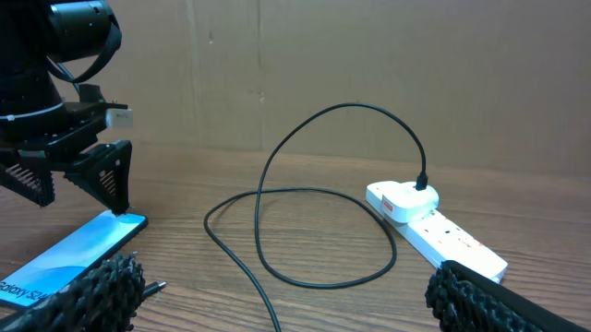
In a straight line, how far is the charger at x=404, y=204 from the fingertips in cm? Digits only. 31.3
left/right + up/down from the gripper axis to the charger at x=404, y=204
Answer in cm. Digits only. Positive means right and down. 13.9, 12.9
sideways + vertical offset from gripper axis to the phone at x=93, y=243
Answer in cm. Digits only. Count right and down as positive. -24.7, 17.0
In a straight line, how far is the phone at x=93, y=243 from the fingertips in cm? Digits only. 37.2
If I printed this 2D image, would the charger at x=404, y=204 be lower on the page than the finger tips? no
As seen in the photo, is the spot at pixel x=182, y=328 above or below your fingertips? below
